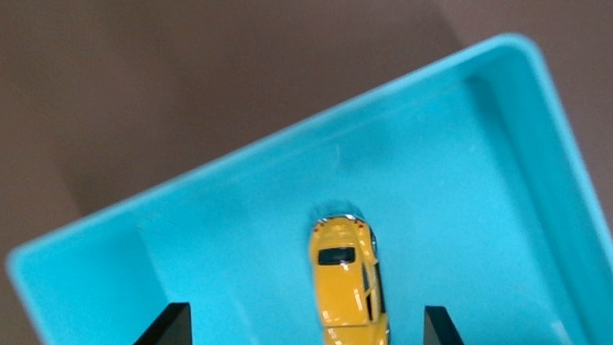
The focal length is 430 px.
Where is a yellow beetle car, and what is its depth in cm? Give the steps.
Position in the image: (342, 246)
Edges: (316, 293), (380, 283)
Apparent size = √((380 − 316)² + (293 − 283)²) = 65 px
Physical size ≈ 4.5 cm
Depth = focal length × physical size ÷ apparent size = 430 × 4.5 ÷ 65 = 29.8 cm
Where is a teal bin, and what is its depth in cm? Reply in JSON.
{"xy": [454, 158], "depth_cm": 29.0}
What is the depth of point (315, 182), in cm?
31.5
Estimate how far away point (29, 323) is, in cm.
40.2
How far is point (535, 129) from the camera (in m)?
0.222
